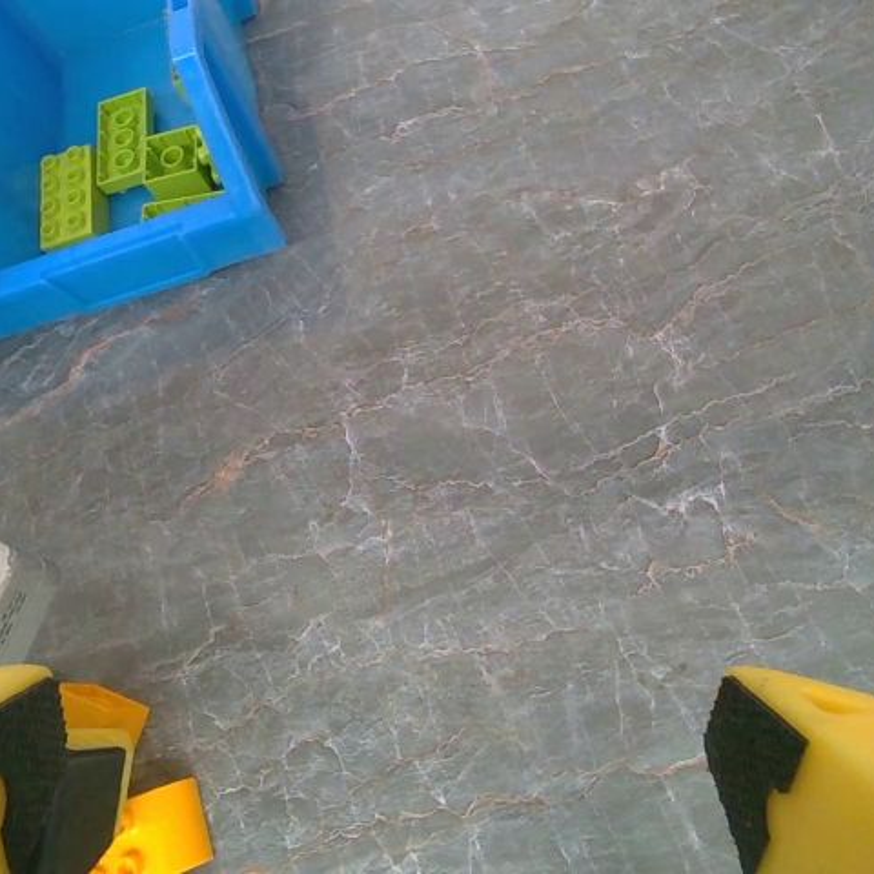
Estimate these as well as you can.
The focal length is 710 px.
> A puck slides from the green brick at x=179, y=173 horizontally toward the left border of the image. Will it go over the image's central vertical line?
no
> Sharing only one half of the picture, left or right, which half would mostly show the green brick at x=179, y=173?
left
